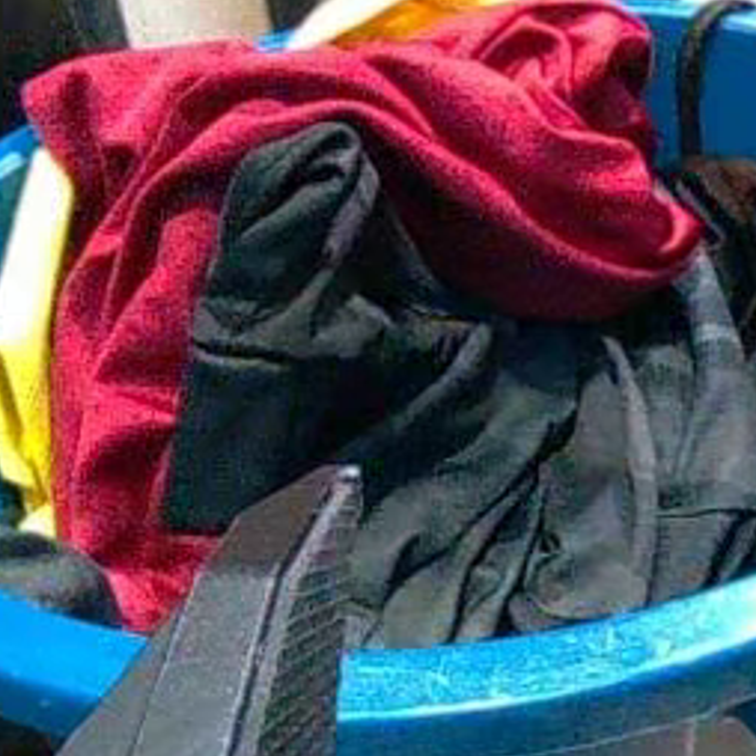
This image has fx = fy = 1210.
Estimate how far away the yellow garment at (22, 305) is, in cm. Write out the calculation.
Actual span: about 9.4 cm
Edge pixels: (13, 484), (30, 158)
Span in pixels = sqrt((30 - 13)^2 + (484 - 158)^2) = 326 px
Depth = focal length * actual span / span in pixels = 1210 * 9.4 / 326 = 34.9 cm
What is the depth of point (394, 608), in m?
0.325
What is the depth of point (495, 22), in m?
0.348
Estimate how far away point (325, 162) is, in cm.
27.8
